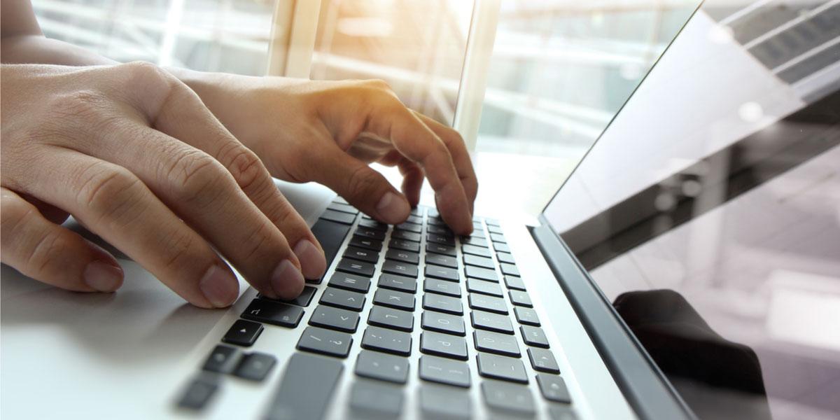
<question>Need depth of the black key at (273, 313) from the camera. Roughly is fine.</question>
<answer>15 centimetres.</answer>
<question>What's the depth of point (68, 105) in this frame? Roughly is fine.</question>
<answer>17 centimetres.</answer>
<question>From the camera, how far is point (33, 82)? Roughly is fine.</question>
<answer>18 centimetres.</answer>
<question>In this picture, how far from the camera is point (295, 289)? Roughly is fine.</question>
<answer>17 centimetres.</answer>
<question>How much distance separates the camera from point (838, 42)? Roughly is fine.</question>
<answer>20 centimetres.</answer>
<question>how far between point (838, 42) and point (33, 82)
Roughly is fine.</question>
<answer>30 centimetres.</answer>
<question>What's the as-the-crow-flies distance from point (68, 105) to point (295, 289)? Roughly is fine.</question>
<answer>10 centimetres.</answer>
